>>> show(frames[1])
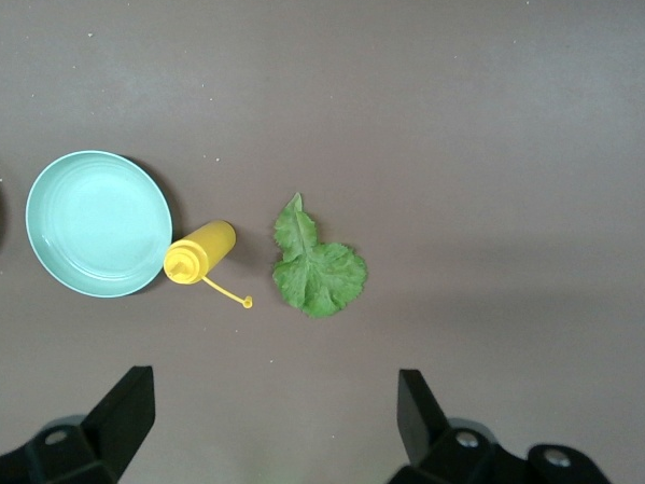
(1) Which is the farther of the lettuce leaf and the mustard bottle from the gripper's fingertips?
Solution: The lettuce leaf.
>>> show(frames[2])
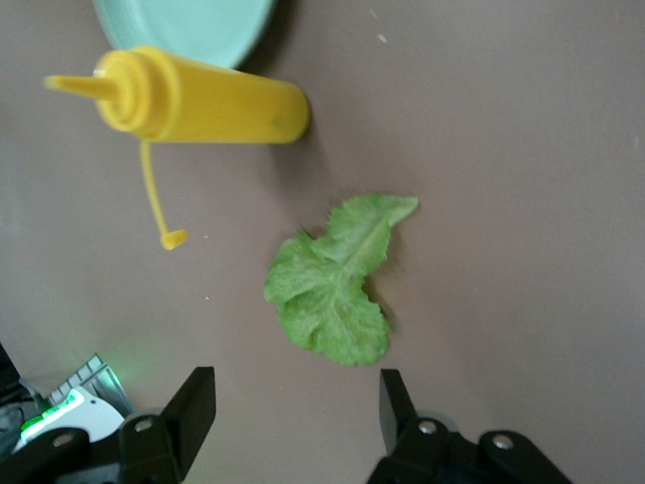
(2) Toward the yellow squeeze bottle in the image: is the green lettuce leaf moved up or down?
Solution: Up.
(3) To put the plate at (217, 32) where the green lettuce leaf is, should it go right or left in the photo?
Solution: Right.
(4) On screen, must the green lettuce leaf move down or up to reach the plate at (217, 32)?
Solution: Up.
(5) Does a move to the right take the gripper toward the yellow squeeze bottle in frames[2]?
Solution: No.
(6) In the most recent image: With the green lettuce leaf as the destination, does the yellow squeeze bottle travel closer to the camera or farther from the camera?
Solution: Farther.
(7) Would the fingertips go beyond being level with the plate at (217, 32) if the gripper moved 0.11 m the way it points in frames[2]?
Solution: No.
